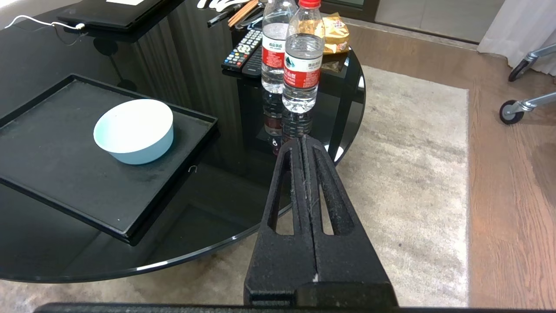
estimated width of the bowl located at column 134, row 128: 12.2 cm
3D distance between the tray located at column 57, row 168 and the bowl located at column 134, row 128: 12.4 cm
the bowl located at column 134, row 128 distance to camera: 48.2 cm
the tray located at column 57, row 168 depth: 42.5 cm
